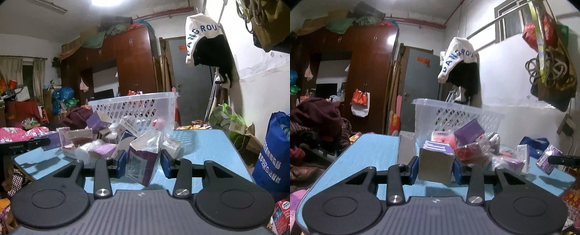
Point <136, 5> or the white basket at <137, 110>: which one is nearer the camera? the white basket at <137, 110>
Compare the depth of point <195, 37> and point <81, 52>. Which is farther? point <81, 52>
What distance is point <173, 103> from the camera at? about 0.38 m
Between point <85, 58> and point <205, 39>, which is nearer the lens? point <205, 39>
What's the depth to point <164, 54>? about 2.77 m
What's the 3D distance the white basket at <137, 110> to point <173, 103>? about 0.10 m
